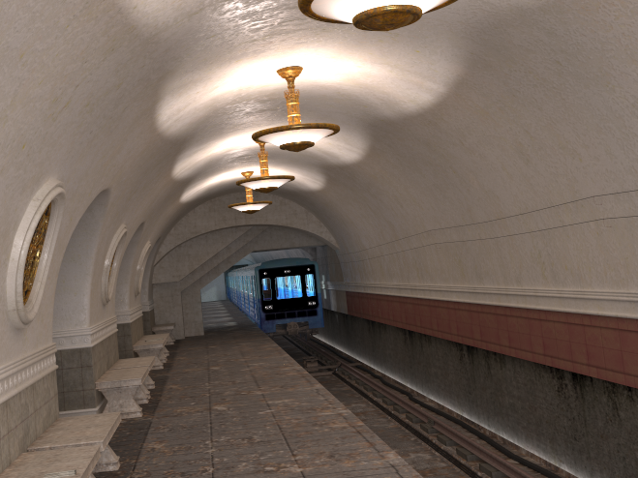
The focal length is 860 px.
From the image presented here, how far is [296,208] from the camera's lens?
24164 mm

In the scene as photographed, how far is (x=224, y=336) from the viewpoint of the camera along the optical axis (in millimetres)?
24817

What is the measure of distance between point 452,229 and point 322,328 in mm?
18532

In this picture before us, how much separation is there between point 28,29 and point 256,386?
959 cm

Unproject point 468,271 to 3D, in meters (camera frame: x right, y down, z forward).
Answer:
(2.27, 0.49, 13.38)

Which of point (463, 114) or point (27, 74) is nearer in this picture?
point (27, 74)

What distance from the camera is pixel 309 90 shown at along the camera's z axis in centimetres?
1097

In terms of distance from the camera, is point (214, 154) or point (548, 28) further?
point (214, 154)

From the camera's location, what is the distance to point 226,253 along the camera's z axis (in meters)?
25.5

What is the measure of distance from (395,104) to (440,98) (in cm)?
110

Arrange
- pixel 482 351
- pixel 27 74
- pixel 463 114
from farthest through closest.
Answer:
1. pixel 482 351
2. pixel 463 114
3. pixel 27 74

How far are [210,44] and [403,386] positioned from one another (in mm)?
12685

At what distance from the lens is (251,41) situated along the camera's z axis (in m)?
8.12

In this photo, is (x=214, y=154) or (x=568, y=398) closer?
(x=568, y=398)

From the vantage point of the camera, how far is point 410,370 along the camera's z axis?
18.5 m

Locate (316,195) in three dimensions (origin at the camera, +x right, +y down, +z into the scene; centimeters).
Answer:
(-8, -106, 2107)

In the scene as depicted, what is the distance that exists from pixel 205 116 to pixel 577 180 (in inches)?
186

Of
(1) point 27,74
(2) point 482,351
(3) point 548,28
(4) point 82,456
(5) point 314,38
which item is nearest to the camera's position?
(1) point 27,74

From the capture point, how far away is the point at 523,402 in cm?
1200

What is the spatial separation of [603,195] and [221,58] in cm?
392

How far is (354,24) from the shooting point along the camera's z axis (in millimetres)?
4924

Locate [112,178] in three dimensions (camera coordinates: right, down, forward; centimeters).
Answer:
(-235, -69, 963)

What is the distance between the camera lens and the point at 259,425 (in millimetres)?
9932
